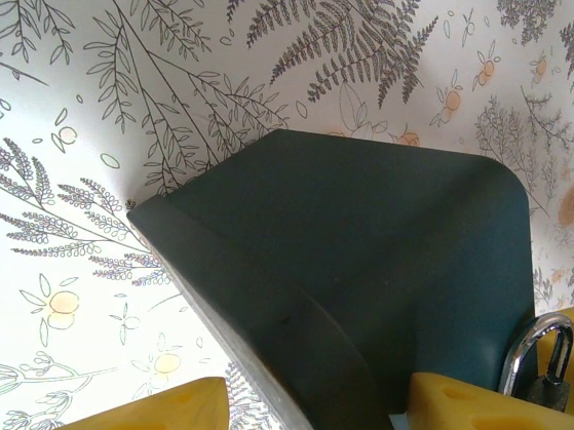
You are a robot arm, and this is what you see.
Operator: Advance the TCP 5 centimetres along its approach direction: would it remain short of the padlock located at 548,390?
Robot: no
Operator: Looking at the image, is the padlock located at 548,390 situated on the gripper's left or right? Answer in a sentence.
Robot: Relative to the gripper, the padlock located at 548,390 is on the right.
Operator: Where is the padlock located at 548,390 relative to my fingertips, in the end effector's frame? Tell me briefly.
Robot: Move 7.9 centimetres right, 3.0 centimetres down and 3.0 centimetres forward.
